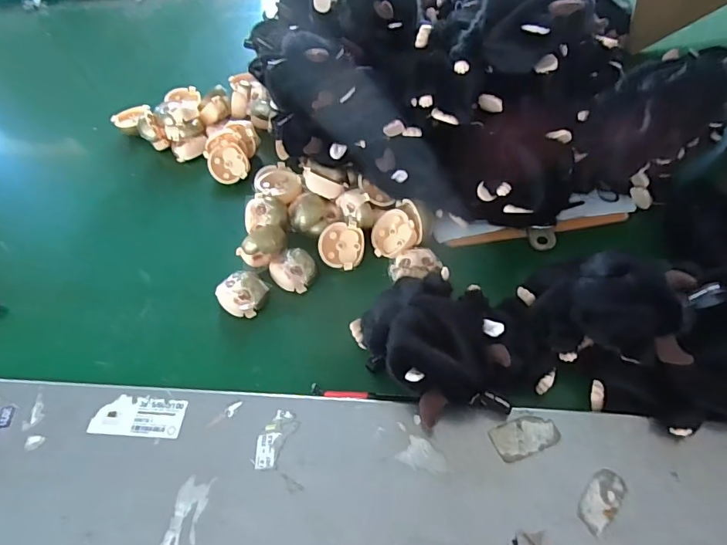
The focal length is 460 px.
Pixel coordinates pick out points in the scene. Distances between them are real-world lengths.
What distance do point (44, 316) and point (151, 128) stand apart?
0.872 ft

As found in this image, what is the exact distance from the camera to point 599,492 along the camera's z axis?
1.062 feet

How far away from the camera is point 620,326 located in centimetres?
34.8

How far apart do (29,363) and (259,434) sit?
25.6 cm

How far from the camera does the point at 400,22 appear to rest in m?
0.439

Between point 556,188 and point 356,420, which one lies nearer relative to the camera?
point 356,420

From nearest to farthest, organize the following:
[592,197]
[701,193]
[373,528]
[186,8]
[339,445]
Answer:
[373,528], [339,445], [701,193], [592,197], [186,8]

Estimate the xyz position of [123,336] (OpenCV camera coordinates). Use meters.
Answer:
(-0.239, 0.063, 0.462)

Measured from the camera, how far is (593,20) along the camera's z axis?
1.460ft

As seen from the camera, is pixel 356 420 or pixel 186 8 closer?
pixel 356 420

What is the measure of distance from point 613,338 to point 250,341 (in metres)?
0.317

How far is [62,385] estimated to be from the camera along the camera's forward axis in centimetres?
40.5

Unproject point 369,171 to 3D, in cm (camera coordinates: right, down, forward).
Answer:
(0.6, -10.4, 47.9)

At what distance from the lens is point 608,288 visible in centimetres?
34.9

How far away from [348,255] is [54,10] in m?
0.873

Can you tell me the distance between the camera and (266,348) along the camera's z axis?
1.466ft

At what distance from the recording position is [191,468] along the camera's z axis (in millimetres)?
360

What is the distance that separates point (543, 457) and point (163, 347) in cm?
35.3

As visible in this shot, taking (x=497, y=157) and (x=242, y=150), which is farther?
(x=242, y=150)

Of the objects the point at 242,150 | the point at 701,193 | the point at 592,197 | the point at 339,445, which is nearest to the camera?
the point at 339,445

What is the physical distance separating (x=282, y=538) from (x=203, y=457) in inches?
3.47

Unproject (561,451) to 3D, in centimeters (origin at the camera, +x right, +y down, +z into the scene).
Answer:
(14.5, 13.2, 34.2)

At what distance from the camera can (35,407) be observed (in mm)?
400
